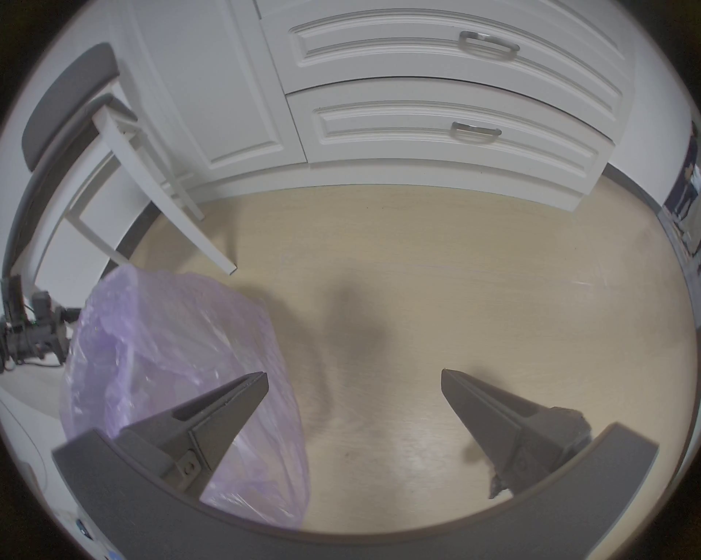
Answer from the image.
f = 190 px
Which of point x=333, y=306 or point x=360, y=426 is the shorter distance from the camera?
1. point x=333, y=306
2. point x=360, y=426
2.
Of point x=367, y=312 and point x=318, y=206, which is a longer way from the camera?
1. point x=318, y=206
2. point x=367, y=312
1.
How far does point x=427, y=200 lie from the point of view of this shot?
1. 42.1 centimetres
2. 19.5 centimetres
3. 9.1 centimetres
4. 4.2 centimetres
1.
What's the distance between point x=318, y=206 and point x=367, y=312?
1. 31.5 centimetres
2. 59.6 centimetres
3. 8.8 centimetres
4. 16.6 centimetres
1.
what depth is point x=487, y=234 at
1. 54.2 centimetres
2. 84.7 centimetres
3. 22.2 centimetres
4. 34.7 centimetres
4.
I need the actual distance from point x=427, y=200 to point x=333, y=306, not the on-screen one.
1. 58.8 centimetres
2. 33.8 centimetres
2.
